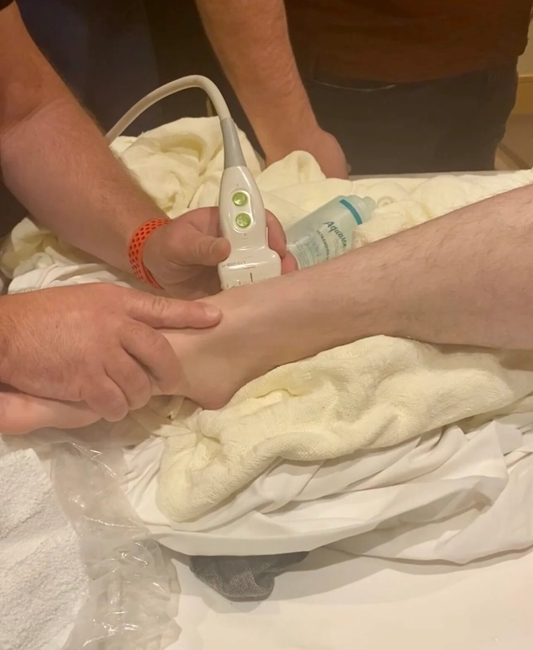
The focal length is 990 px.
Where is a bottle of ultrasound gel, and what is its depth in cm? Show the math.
Position in the image: (327, 229)
Edges: (293, 255), (371, 199)
Apparent span = √((371 - 293)² + (255 - 199)²) = 96 px
Actual span ≈ 8.7 cm
Depth = focal length × actual span / apparent span = 990 × 8.7 / 96 = 89.7 cm
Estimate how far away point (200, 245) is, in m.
0.824
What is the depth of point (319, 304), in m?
0.804
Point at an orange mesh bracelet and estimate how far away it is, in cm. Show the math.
Position in the image: (140, 249)
Edges: (140, 279), (147, 221)
Apparent span = √((147 - 140)² + (279 - 221)²) = 58 px
Actual span ≈ 5.3 cm
Depth = focal length × actual span / apparent span = 990 × 5.3 / 58 = 90.5 cm
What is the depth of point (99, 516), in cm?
79.0
